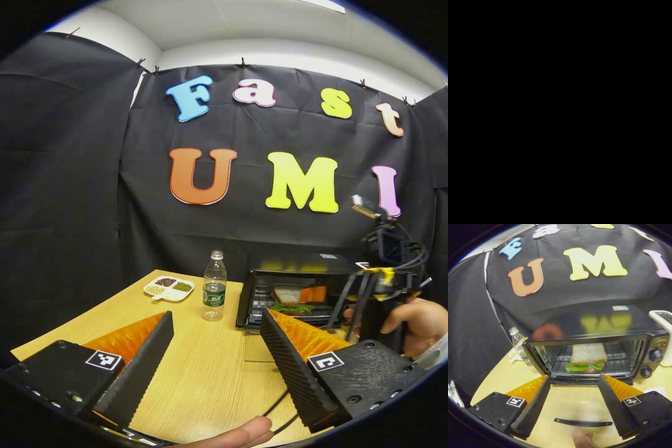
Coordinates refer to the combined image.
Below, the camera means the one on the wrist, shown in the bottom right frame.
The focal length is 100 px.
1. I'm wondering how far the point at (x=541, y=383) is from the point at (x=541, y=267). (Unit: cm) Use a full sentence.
The point at (x=541, y=383) lies at a distance from the point at (x=541, y=267) of about 68.5 cm.
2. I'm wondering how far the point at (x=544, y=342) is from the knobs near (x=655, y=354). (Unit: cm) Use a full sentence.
The point at (x=544, y=342) lies at a distance from the knobs near (x=655, y=354) of about 24.1 cm.
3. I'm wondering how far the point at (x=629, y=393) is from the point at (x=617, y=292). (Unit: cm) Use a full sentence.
The point at (x=629, y=393) lies at a distance from the point at (x=617, y=292) of about 56.6 cm.
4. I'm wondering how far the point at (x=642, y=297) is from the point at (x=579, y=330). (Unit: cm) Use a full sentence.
The point at (x=642, y=297) lies at a distance from the point at (x=579, y=330) of about 51.7 cm.
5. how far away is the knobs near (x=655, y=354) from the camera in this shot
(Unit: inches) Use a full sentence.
The depth of the knobs near (x=655, y=354) is 5.0 in.
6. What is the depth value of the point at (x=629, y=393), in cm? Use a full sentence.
The depth of the point at (x=629, y=393) is 6.7 cm.
